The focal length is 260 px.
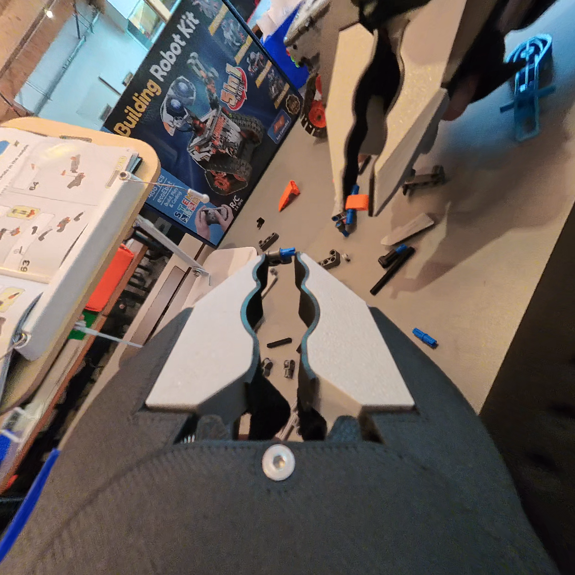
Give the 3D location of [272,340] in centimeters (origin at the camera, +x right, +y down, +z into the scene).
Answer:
(-1.6, 5.5, 26.9)

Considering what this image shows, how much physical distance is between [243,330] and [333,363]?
3.0cm

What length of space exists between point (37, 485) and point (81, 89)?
710.3 centimetres

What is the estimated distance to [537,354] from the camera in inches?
4.74

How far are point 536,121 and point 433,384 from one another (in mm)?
215

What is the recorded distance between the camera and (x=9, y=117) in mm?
4627

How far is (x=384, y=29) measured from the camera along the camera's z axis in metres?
0.150

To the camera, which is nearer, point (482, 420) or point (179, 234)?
point (482, 420)

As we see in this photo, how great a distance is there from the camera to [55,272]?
24.2 centimetres

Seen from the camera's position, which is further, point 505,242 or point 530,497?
point 505,242

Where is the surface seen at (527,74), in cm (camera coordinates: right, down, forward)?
(17.2, -15.3, 18.7)

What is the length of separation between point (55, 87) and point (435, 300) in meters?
7.337

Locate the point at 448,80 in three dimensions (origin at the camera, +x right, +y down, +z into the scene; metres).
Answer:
(0.074, -0.095, 0.119)

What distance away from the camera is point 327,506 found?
0.044m

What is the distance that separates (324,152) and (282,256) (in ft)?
0.930

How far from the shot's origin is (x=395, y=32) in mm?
148

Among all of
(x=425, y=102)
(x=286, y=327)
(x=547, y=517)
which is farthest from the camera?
(x=286, y=327)

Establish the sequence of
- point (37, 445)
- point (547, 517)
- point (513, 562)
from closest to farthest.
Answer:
point (513, 562), point (547, 517), point (37, 445)

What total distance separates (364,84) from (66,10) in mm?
7515

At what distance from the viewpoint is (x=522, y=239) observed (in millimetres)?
159

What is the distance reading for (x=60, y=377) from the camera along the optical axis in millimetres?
1585

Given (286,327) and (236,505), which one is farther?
(286,327)

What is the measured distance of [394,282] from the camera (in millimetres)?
204
